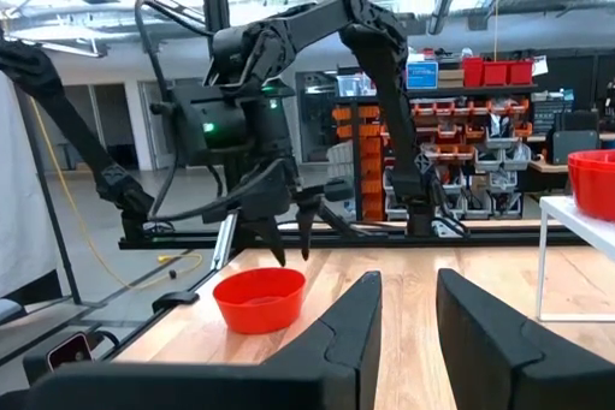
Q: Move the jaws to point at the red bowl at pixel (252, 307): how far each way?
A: 0.147 metres to the left, 0.205 metres down
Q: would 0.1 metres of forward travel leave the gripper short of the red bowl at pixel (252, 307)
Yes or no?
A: yes
